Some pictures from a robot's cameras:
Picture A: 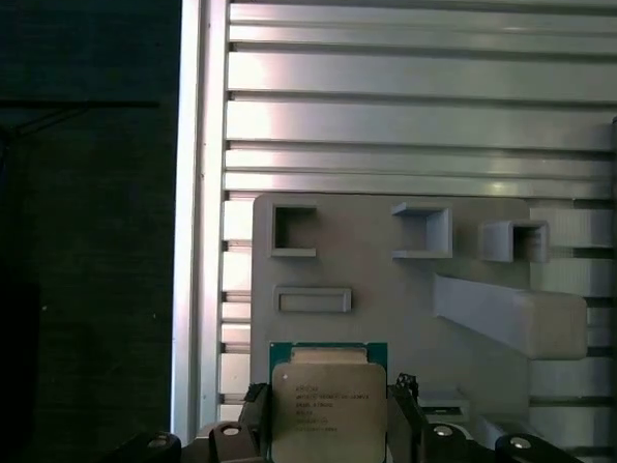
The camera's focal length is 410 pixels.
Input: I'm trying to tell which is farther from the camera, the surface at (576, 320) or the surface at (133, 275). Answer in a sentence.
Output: It's the surface at (133, 275).
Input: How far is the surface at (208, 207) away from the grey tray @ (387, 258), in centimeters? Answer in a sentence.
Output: It comes to 14.6 cm.
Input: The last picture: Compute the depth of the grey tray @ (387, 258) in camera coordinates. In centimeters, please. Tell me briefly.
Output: Depth: 31.9 cm.
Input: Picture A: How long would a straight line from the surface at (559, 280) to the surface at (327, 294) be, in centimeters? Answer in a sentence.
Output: My estimate is 18.9 cm.
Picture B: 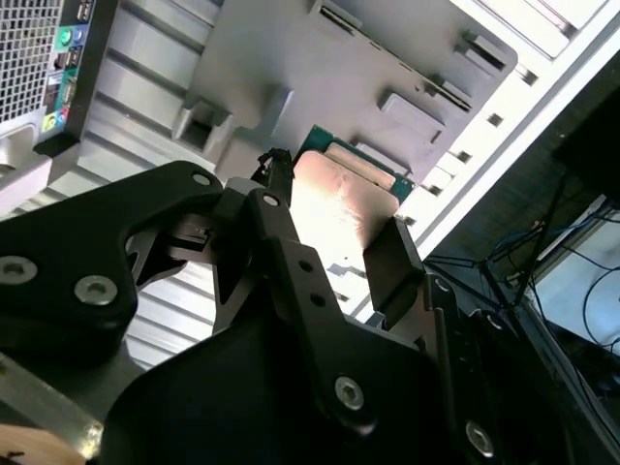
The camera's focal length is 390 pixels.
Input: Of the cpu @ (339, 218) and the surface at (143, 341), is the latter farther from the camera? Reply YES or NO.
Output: YES.
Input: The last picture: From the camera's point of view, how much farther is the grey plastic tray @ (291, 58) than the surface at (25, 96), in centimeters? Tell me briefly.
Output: About 4.7 cm.
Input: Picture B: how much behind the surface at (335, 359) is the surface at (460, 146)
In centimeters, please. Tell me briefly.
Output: Roughly 27.4 cm.
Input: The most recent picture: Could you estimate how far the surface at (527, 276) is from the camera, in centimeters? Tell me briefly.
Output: Close to 111.0 cm.
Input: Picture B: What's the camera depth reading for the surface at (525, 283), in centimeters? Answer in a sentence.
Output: I'd say 109.7 cm.
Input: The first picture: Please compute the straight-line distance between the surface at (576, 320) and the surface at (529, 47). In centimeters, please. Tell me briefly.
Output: Roughly 25.2 cm.
